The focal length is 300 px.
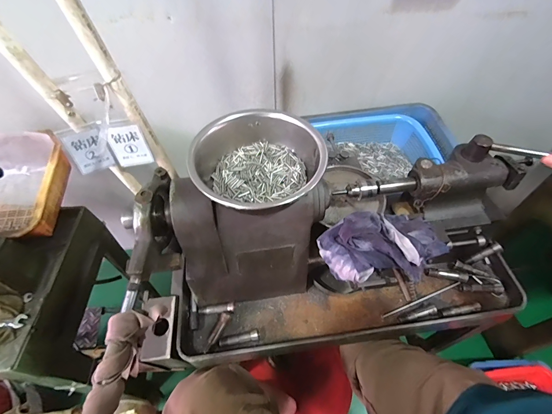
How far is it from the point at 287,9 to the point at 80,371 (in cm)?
95.7

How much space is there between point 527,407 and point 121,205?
50.80 inches

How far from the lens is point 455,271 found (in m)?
0.637

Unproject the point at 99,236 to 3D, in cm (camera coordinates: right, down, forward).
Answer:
(-46.9, 7.9, 78.4)

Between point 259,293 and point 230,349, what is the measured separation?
0.114 m

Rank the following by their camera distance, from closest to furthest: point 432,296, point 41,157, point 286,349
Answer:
point 286,349 → point 432,296 → point 41,157

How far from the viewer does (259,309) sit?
61.3 centimetres

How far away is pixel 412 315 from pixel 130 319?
19.89 inches

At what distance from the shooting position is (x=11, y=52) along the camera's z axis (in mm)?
383

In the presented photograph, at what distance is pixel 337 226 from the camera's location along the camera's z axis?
0.461m

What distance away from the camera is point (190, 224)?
0.427 m

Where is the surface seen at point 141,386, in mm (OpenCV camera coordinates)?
(-485, 645, 1065)

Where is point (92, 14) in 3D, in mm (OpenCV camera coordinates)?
(-391, -410, 628)

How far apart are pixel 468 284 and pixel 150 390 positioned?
3.603ft

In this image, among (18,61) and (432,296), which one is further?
(432,296)

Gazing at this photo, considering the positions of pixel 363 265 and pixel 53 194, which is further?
pixel 53 194

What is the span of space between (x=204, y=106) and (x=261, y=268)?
511mm

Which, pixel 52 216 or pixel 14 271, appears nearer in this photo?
pixel 14 271

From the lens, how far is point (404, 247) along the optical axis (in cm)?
42.1

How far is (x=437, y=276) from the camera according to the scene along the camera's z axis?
64.6 centimetres

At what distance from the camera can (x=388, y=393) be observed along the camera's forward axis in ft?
1.712

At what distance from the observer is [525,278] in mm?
1330

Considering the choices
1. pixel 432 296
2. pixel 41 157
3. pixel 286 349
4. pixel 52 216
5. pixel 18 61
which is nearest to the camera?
pixel 18 61
